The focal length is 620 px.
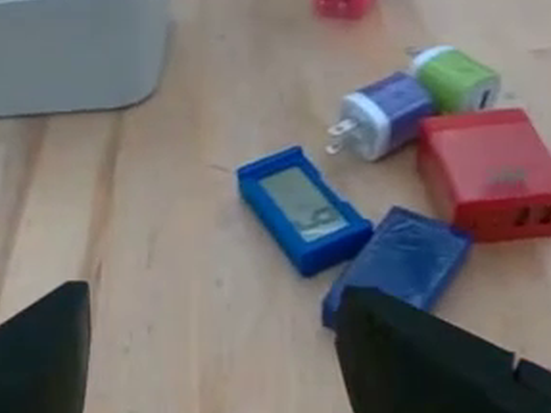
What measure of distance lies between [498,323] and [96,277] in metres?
0.168

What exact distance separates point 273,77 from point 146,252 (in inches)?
5.67

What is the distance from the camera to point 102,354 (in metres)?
0.254

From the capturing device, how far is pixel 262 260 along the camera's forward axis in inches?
11.20

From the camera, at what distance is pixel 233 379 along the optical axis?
0.246 m

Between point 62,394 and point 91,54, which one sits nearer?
point 62,394

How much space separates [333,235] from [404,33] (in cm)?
18.2

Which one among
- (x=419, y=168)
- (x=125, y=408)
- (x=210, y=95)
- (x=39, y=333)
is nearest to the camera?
(x=39, y=333)

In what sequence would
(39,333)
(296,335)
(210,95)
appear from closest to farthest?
(39,333) → (296,335) → (210,95)

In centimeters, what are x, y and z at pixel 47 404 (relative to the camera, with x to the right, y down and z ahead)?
(-2.9, 2.5, 7.4)

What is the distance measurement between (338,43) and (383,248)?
0.583 ft

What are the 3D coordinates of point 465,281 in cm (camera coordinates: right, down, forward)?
(7.5, 3.1, 27.4)

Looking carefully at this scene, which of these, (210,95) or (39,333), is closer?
(39,333)

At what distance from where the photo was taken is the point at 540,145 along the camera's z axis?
11.31 inches

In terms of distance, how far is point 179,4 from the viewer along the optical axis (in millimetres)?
447

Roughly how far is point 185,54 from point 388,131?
15.7 cm

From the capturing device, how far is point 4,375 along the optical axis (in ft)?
0.214

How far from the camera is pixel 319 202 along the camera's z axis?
289 mm

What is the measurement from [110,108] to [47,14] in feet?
0.232

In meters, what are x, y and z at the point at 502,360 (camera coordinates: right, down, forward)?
(0.026, 0.018, 0.080)

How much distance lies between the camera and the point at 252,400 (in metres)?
0.241

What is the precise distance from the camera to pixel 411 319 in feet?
0.302

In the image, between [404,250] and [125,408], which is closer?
[125,408]
